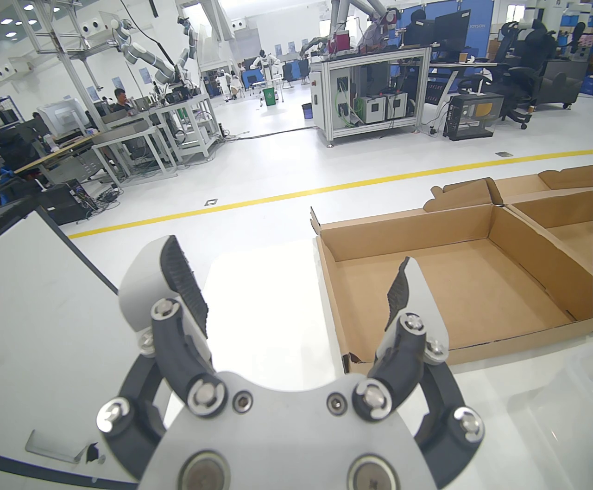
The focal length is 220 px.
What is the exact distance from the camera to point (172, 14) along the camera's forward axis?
4.65 meters

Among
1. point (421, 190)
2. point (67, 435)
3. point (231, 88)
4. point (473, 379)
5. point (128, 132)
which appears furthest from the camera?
point (231, 88)

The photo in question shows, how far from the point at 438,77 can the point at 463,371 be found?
11.763 ft

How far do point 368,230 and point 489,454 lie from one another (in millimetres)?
317

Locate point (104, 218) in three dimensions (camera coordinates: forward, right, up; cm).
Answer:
(246.7, -212.4, 33.2)

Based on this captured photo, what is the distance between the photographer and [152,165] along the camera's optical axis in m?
3.57

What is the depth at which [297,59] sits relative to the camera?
5806mm

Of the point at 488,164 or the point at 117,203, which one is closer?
the point at 488,164

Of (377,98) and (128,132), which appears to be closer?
(377,98)

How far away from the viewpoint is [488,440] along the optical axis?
19.6 centimetres

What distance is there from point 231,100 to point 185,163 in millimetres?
4625

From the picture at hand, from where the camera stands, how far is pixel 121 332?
1.757 ft

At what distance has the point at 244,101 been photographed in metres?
6.43

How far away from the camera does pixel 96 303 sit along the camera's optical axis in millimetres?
483

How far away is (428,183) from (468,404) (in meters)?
2.04

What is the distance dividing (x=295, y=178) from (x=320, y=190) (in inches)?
16.05

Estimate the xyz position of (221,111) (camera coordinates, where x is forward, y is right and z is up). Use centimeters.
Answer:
(588.7, -181.3, 366.8)

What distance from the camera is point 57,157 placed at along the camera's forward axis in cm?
273.5

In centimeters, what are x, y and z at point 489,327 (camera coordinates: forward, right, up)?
(27.3, 26.3, -10.5)

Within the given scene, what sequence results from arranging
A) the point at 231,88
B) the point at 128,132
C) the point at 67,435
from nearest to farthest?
1. the point at 67,435
2. the point at 128,132
3. the point at 231,88

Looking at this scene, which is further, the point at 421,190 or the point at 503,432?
the point at 421,190

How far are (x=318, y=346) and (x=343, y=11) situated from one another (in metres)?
3.62

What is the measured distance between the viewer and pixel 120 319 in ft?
1.77
